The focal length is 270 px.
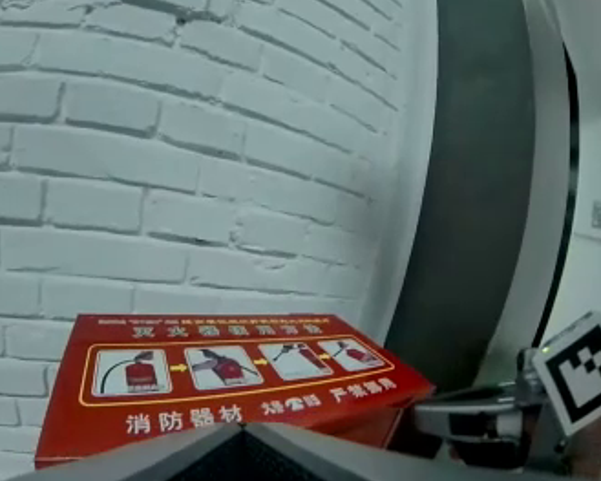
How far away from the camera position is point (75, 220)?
0.257 meters

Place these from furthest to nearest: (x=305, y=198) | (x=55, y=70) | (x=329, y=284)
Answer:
(x=329, y=284) > (x=305, y=198) > (x=55, y=70)

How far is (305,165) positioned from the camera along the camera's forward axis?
43.0 centimetres

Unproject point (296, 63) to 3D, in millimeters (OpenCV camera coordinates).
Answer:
(5, -270, 398)

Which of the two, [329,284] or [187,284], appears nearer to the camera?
[187,284]

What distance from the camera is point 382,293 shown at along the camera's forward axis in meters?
0.543

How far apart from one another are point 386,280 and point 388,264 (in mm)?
32

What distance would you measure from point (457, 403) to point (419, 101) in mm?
530

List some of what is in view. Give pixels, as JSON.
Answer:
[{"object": "box", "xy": [221, 366]}]

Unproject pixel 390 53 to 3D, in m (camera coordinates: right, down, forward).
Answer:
(0.186, -0.361, 0.506)

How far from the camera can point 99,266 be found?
27.9 centimetres

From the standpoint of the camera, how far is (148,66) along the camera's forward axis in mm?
283

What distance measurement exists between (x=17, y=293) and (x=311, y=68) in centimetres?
52.6

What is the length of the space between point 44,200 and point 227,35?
0.321 meters

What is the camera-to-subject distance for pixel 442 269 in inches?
19.55

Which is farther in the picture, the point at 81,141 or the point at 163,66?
the point at 163,66

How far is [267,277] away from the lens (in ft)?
1.380

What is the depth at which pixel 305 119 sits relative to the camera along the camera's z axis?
41.9cm
